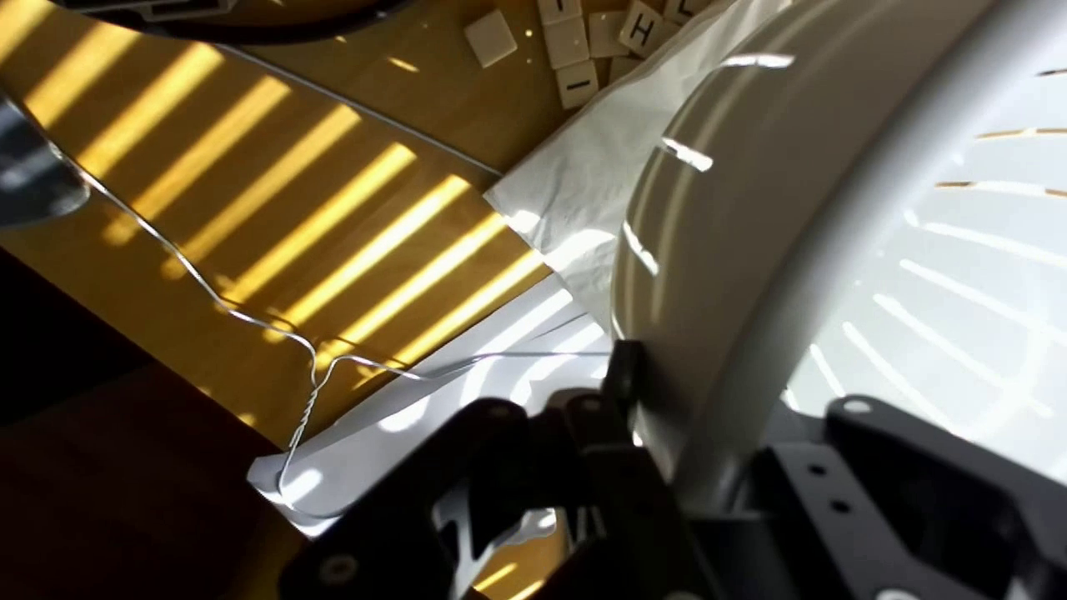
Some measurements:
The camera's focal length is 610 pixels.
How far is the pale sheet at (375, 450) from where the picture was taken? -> Around 362 millimeters.
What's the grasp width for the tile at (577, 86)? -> Probably around 19 millimeters.
